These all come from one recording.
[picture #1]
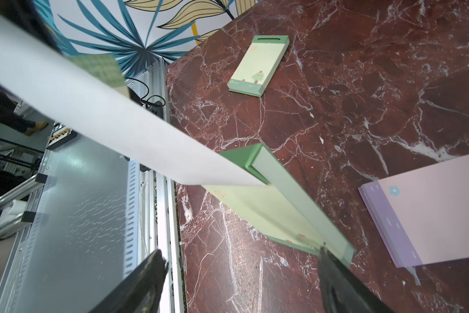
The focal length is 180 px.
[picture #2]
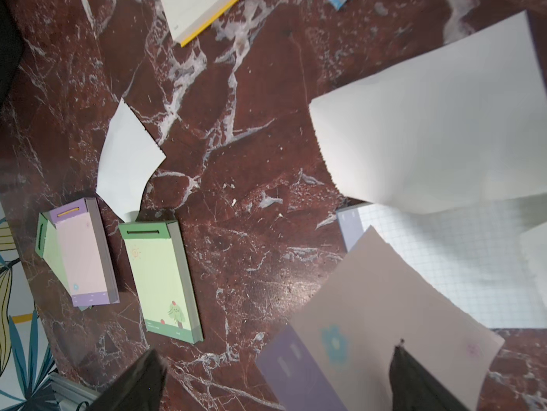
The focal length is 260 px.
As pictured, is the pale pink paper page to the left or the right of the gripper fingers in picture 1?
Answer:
right
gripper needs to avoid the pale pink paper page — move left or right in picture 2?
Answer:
right
